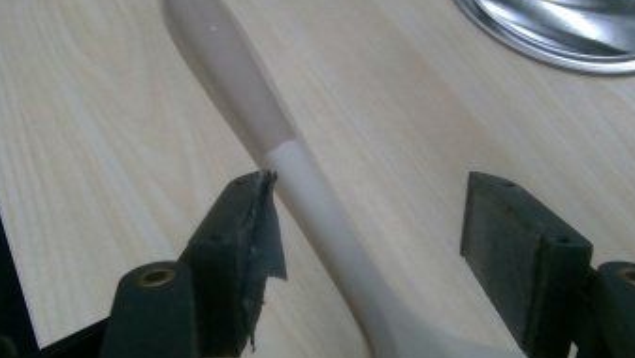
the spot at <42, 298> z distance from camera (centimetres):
14.8
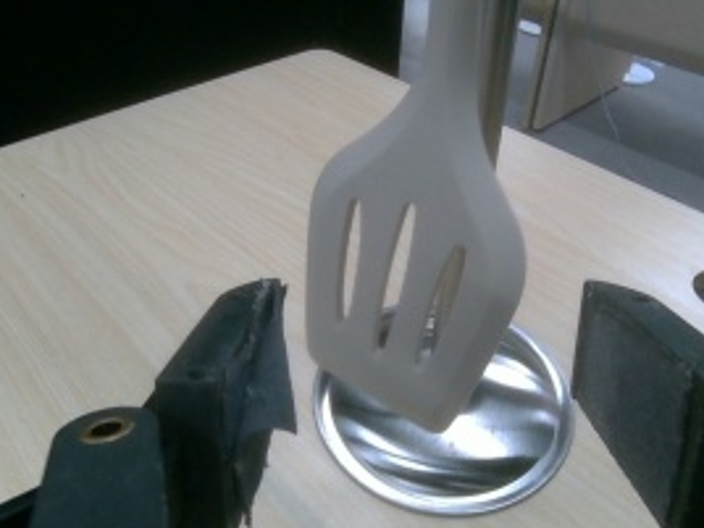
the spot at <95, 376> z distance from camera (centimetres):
34.0
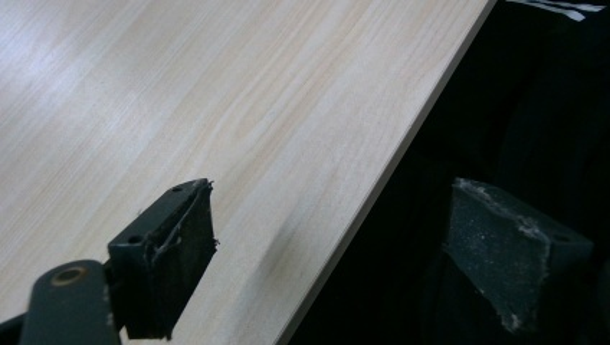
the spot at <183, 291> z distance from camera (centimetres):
7.7
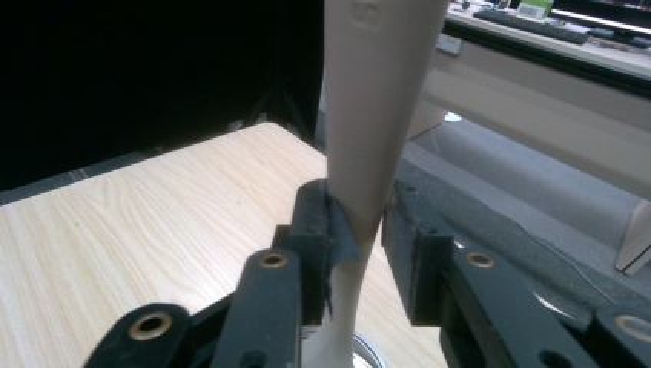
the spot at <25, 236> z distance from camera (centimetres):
42.4
